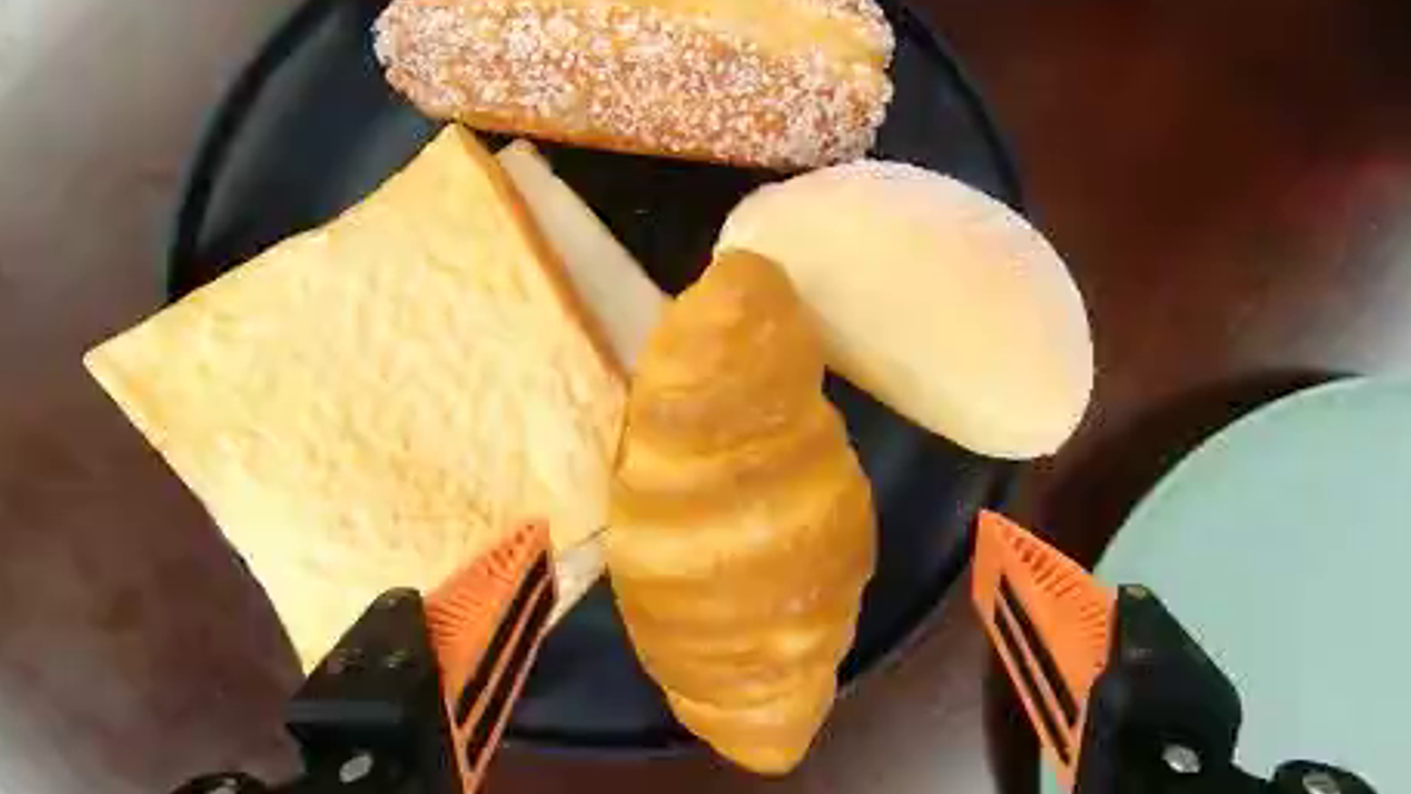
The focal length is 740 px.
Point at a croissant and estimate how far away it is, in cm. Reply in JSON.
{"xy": [745, 539], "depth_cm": 16.6}
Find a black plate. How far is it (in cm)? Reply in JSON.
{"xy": [313, 128], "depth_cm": 21.2}
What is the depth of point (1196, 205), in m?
0.26
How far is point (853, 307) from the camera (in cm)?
19.0
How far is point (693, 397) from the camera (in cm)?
17.0
